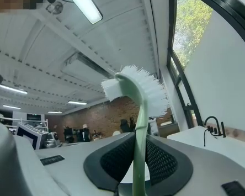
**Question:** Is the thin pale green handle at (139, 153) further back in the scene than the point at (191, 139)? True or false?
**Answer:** false

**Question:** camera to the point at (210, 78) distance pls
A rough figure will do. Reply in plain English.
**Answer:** The scene depth at the point at (210, 78) is 0.9 m.

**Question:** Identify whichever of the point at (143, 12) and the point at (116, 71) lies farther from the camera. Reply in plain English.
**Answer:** When the point at (143, 12) and the point at (116, 71) are compared by camera distance, the farther is the point at (116, 71).

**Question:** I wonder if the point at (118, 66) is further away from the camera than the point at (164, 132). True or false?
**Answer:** true

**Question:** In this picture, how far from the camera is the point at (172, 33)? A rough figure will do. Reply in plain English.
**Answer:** In this image, the depth of the point at (172, 33) is roughly 1.6 m.

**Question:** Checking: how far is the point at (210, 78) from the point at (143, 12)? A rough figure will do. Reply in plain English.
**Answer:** The point at (143, 12) lies at a distance from the point at (210, 78) of about 2.1 m.

